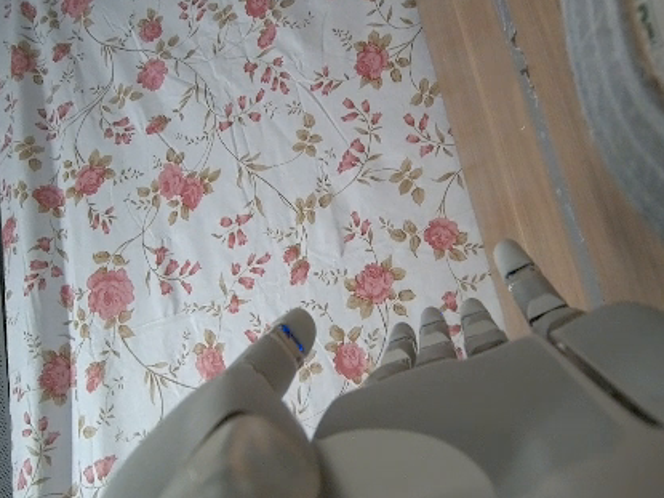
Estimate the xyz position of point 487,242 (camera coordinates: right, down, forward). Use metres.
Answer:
(0.201, -0.007, 0.444)

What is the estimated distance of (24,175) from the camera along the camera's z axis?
0.68 m

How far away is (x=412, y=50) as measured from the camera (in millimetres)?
554

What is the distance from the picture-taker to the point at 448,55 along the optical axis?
437mm

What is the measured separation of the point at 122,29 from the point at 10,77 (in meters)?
0.24

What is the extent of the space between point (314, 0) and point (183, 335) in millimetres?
543

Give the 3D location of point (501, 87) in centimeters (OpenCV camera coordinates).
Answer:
(14.6, -12.5, 30.2)

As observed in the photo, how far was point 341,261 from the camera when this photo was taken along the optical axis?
1.665 feet

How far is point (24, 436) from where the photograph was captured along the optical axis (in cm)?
56.3

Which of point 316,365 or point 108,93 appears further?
point 108,93

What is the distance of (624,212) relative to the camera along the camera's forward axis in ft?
0.59

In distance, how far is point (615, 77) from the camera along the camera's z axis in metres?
0.08

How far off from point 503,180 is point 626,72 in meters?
0.28

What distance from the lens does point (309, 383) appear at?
481 millimetres

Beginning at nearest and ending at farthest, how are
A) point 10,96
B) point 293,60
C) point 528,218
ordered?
point 528,218 → point 293,60 → point 10,96

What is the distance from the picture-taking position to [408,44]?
558mm

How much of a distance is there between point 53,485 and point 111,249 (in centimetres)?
33.8

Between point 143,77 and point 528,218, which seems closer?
point 528,218

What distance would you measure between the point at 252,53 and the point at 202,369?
0.48 metres

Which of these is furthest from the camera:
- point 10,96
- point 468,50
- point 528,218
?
point 10,96

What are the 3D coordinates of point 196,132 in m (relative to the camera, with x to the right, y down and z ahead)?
(-0.222, -0.175, 0.625)

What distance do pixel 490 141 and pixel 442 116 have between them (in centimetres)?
17.7

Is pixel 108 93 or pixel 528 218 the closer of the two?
pixel 528 218
